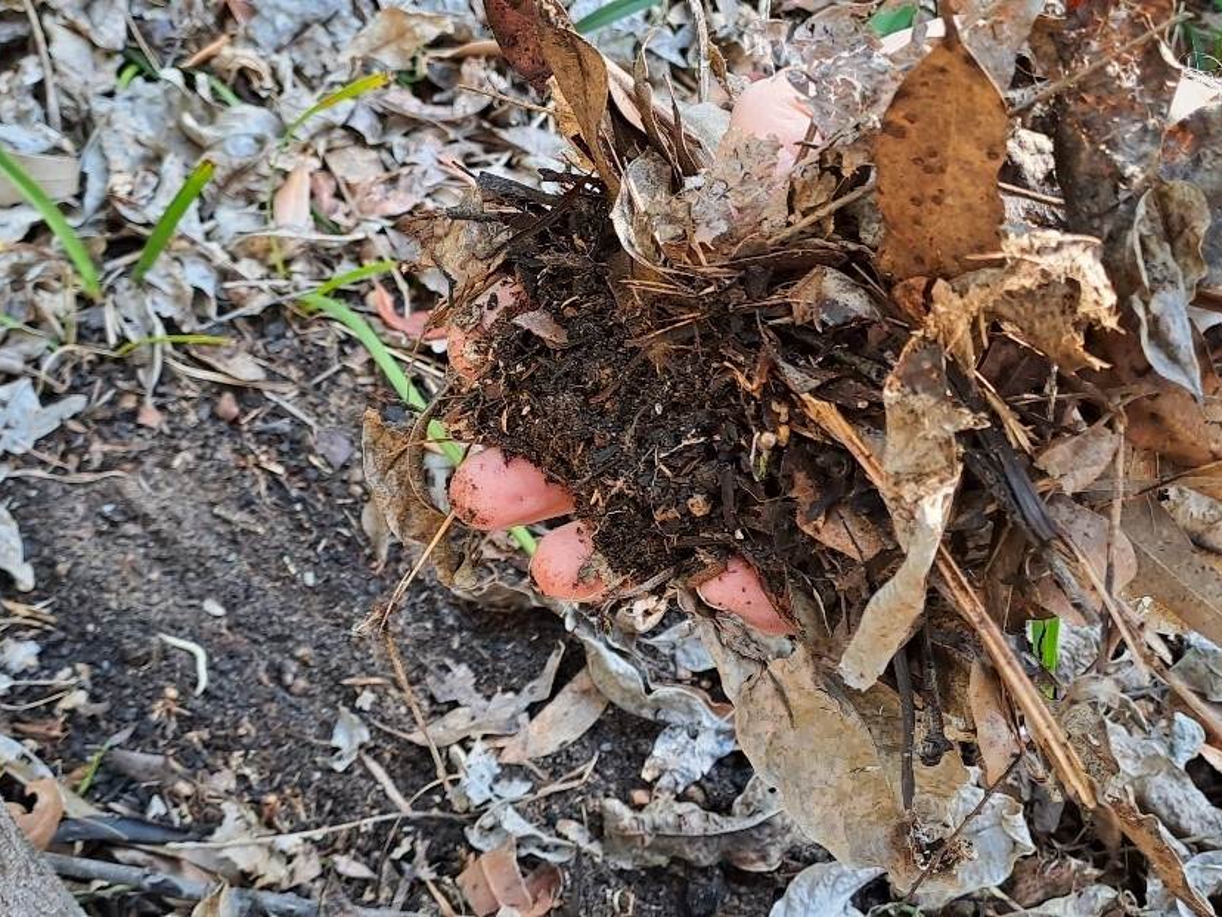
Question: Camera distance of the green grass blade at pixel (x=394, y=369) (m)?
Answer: 0.400 m.

